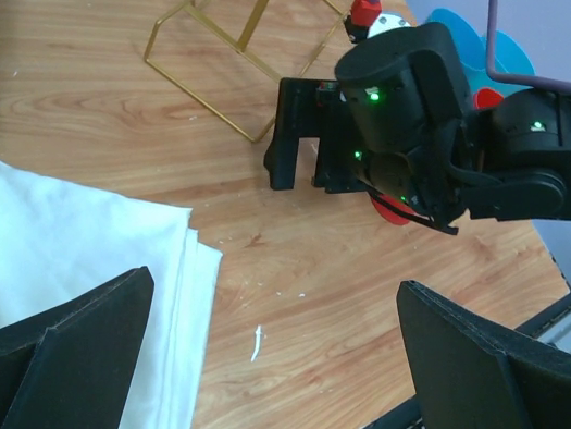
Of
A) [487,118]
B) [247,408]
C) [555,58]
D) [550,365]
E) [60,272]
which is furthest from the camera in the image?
[555,58]

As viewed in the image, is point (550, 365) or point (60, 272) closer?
point (550, 365)

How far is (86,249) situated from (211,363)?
137mm

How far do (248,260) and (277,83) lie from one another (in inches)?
9.80

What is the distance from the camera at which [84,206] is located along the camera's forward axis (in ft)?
1.108

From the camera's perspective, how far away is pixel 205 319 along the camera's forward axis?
1.163 ft

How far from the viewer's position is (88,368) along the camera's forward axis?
3.91 inches

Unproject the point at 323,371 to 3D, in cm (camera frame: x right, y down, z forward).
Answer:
(3.6, 14.9, 39.8)

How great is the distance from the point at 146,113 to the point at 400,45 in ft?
0.884

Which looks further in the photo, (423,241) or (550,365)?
(423,241)

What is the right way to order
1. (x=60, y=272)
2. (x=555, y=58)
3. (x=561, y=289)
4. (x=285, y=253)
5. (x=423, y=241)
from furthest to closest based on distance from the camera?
(x=555, y=58)
(x=561, y=289)
(x=423, y=241)
(x=285, y=253)
(x=60, y=272)

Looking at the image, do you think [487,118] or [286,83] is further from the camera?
[286,83]

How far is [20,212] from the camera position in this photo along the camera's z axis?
1.036 ft

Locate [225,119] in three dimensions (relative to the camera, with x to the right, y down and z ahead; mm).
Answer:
(-66, -105, 474)

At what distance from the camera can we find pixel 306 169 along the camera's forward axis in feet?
1.650

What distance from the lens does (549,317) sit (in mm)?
630

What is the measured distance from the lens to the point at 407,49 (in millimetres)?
249

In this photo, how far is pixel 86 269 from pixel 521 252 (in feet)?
2.002

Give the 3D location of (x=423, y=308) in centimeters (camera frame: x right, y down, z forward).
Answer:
(4.0, 2.7, 12.3)

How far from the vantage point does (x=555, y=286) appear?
2.152 feet

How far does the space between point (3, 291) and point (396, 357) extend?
0.367 meters

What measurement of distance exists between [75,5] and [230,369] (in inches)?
15.74

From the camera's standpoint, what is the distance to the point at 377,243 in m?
0.507
